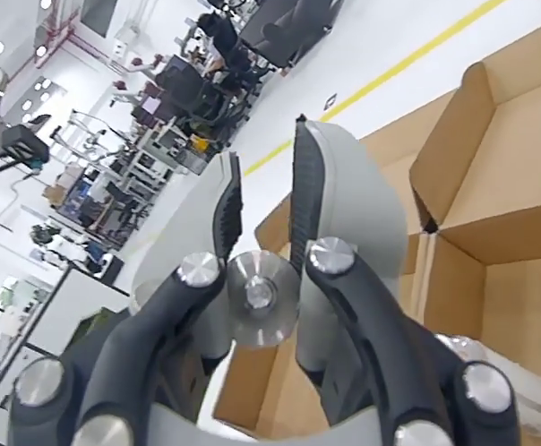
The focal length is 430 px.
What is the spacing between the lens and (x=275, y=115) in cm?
391.4

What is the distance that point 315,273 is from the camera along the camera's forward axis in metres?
0.090

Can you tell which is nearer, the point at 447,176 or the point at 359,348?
the point at 359,348

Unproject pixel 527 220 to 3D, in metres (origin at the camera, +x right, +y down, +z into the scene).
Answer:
(0.194, 0.000, 0.326)

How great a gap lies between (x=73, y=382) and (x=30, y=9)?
7.531 m

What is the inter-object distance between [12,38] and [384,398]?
760.9 centimetres

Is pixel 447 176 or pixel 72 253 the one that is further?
pixel 72 253

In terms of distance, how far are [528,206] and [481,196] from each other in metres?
0.058

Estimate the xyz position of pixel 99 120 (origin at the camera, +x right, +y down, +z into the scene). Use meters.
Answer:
(-2.651, -1.520, 6.354)

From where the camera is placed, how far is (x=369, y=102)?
7.502 feet

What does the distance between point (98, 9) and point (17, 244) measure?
12.196ft

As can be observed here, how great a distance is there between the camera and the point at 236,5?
13.759ft

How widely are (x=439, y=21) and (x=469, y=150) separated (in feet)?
6.426

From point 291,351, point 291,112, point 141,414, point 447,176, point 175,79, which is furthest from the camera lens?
point 175,79

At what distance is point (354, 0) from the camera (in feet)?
11.480

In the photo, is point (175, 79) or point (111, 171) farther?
point (111, 171)

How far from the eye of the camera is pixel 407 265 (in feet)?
1.568

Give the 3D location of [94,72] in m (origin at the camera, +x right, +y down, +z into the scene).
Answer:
(-2.886, -2.356, 6.593)

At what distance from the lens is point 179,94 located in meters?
4.586

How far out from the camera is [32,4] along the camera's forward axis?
5.859 metres

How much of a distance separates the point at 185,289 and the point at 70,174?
277.71 inches

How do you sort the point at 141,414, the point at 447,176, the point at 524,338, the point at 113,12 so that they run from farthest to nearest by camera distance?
the point at 113,12 > the point at 447,176 > the point at 524,338 > the point at 141,414

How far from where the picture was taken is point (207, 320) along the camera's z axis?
0.300 feet
